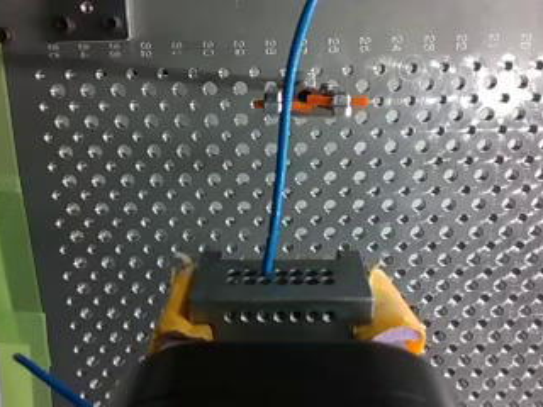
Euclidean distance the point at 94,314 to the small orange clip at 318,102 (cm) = 27.3
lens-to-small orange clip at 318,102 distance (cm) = 18.1
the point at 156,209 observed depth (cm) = 35.7
